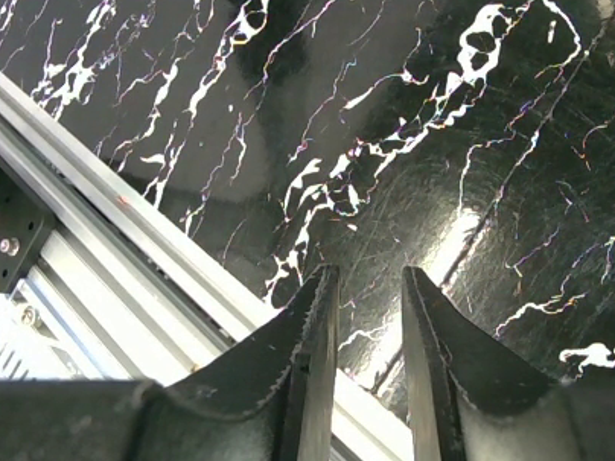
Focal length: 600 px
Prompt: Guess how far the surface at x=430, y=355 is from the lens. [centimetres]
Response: 10.3 centimetres

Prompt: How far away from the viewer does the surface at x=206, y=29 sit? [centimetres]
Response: 40.5 centimetres

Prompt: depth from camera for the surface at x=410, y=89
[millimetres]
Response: 314 millimetres

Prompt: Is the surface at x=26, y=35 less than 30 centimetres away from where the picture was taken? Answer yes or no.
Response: No

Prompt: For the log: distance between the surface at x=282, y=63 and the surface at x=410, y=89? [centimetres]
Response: 9.0 centimetres

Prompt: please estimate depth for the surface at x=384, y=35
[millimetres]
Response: 328 millimetres

